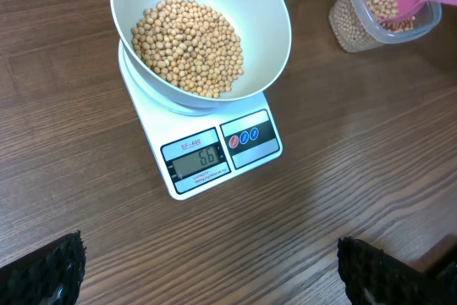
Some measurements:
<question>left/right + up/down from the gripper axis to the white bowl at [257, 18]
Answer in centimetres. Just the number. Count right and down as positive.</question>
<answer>[4.3, -7.3]</answer>
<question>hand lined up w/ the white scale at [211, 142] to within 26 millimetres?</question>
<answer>no</answer>
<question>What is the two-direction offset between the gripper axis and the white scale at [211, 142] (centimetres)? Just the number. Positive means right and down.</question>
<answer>[-0.8, 5.3]</answer>
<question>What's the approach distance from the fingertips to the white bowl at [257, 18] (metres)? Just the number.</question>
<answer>0.262</answer>
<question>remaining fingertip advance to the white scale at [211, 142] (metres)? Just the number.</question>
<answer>0.212</answer>
